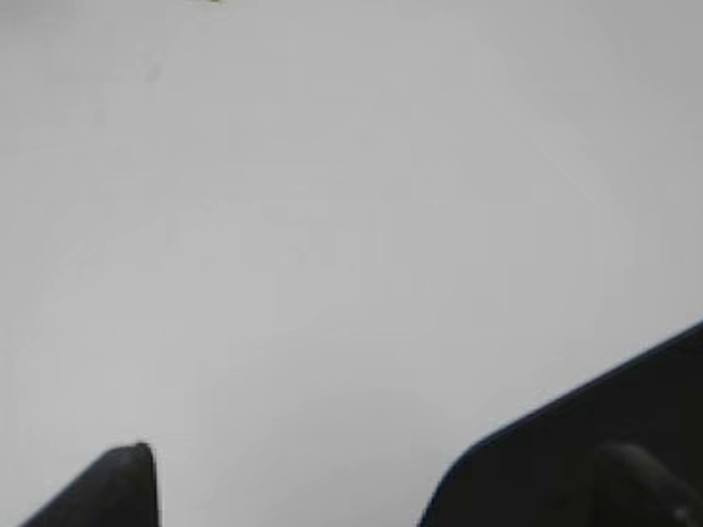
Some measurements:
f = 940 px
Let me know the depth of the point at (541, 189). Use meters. 0.371
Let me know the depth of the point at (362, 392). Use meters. 0.334
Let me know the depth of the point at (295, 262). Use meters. 0.355
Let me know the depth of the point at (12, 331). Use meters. 0.340
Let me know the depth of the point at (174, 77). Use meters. 0.389
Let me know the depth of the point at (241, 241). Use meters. 0.358
